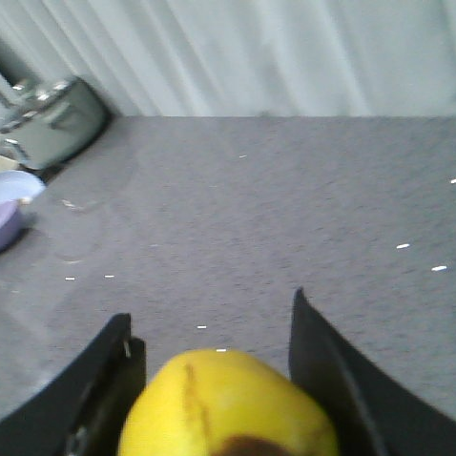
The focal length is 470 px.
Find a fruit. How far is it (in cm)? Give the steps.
Location: (214, 404)
Edge pixels: (134, 403), (316, 403)
Span in the image = 316 − 134 = 182 px
Actual span ≈ 3.3 cm
Distance from the camera = focal length × actual span ÷ span in the image = 470 × 3.3 ÷ 182 = 8.5 cm
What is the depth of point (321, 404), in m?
0.087
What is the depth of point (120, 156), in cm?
101.5
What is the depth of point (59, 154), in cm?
113.7
